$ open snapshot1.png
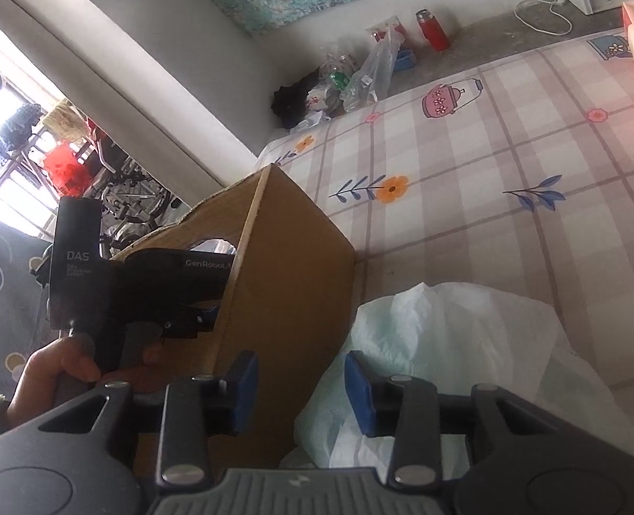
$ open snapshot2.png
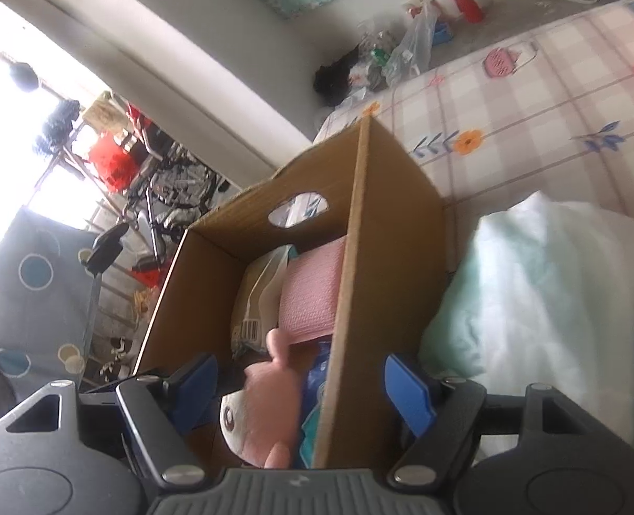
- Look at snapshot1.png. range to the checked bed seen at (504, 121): 34.0 centimeters
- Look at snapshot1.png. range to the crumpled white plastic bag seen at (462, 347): 14.2 centimeters
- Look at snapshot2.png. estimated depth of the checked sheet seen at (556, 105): 32.8 centimeters
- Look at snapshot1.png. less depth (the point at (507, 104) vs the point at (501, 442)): the point at (501, 442)
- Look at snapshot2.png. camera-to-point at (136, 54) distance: 138.5 centimeters
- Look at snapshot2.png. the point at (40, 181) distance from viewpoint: 216.6 centimeters
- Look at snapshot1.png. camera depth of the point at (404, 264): 32.3 centimeters
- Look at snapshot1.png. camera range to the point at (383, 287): 32.0 centimeters
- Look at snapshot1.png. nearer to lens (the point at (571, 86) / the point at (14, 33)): the point at (571, 86)
